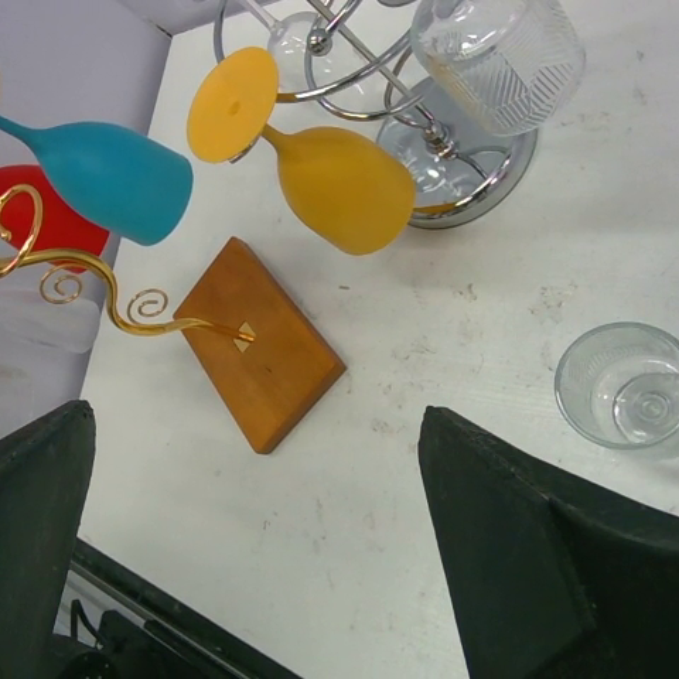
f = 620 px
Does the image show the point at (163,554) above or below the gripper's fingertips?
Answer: Below.
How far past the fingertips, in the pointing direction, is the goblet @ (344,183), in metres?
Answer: Approx. 0.276 m.
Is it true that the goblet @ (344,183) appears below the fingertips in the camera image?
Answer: No.
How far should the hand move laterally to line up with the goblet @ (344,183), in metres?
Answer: 0.058 m right.
